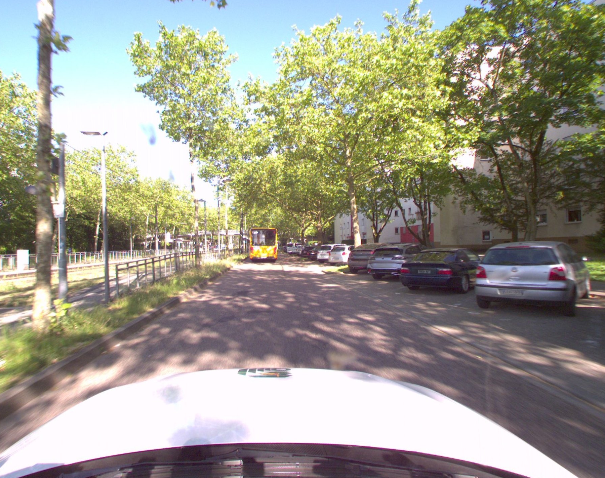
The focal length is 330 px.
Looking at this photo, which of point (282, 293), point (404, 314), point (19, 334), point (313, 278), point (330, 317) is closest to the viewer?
point (19, 334)

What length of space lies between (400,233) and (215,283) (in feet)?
150

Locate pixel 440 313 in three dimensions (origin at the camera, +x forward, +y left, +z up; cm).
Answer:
(736, -285, -156)

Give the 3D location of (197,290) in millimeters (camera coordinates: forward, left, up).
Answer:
(10581, 3591, -1715)

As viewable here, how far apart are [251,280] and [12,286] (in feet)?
30.3

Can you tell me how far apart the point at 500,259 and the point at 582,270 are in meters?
2.02

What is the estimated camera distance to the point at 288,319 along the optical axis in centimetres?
677

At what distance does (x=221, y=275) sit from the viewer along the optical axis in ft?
53.5

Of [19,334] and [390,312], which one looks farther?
[390,312]

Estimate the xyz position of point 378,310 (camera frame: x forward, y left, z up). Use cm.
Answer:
(766, -166, -161)

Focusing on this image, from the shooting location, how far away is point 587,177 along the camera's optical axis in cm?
2787

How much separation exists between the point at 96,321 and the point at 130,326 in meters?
0.63

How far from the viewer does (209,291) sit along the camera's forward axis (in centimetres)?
1061

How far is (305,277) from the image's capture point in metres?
15.5

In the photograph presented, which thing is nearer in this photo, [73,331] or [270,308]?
[73,331]

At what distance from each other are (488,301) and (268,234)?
2265 centimetres

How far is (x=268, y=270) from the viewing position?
20.2m

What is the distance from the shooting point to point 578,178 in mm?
23926

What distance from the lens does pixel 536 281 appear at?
712 centimetres

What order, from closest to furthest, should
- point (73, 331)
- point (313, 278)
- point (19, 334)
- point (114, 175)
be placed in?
point (19, 334)
point (73, 331)
point (313, 278)
point (114, 175)

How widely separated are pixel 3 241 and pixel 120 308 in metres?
50.4

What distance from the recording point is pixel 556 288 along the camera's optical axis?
6884 mm

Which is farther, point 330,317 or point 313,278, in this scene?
point 313,278
